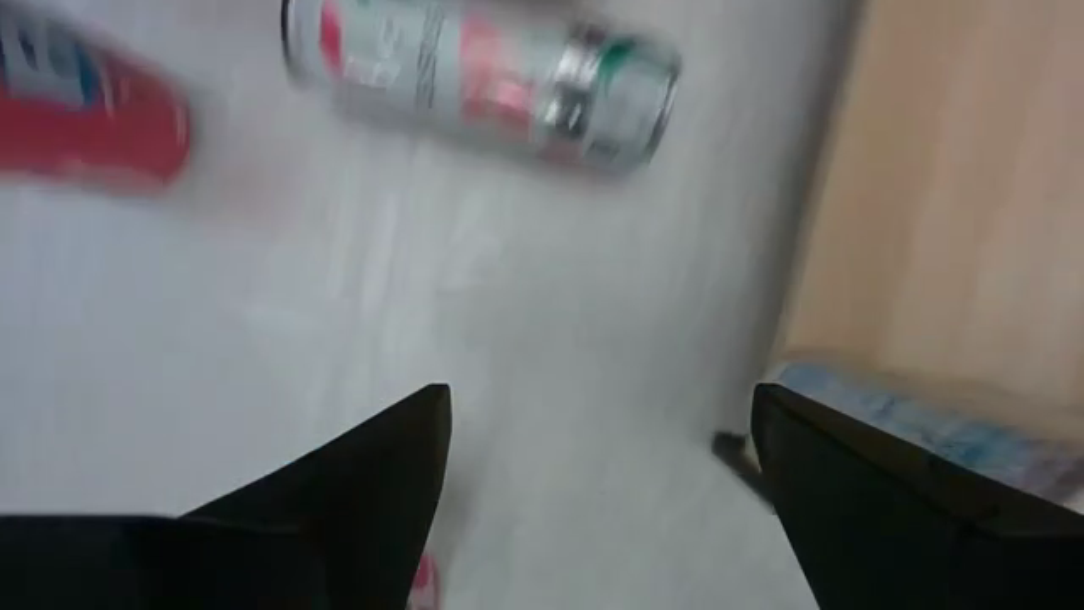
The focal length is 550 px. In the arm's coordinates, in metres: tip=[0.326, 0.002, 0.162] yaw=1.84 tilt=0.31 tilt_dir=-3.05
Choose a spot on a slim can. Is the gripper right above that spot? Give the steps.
Slim can: at (92, 112)
Where the gripper would land: (548, 333)
Gap right in the image ≈ -0.170 m
Gap up in the image ≈ 0.087 m
Image right, in the arm's axes = (cos(yaw), sin(yaw)) = (cos(1.84), sin(1.84)) = (-0.266, 0.964)
Image up, in the arm's axes = (-sin(yaw), cos(yaw)) = (-0.964, -0.266)
Move = gap right · image right + gap up · image up = -0.170 · (-0.266, 0.964) + 0.087 · (-0.964, -0.266) = (-0.039, -0.187) m
Target = tip + move = (0.326, 0.002) + (-0.039, -0.187) = (0.287, -0.185) m
Distance to move = √((-0.039)² + (-0.187)²) = 0.191 m
Lined up (within 0.02 m)? 0.191 ≥ 0.02, so no
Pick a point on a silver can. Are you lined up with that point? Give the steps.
Silver can: at (551, 85)
Where the gripper would land: (548, 333)
Gap right in the image ≈ -0.002 m
Gap up in the image ≈ 0.104 m
Image right, in the arm's axes = (cos(yaw), sin(yaw)) = (cos(1.84), sin(1.84)) = (-0.266, 0.964)
Image up, in the arm's axes = (-sin(yaw), cos(yaw)) = (-0.964, -0.266)
Move = gap right · image right + gap up · image up = -0.002 · (-0.266, 0.964) + 0.104 · (-0.964, -0.266) = (-0.100, -0.030) m
Target = tip + move = (0.326, 0.002) + (-0.100, -0.030) = (0.226, -0.028) m
Distance to move = √((-0.100)² + (-0.030)²) = 0.104 m
Lined up (within 0.02 m)? 0.104 ≥ 0.02, so no
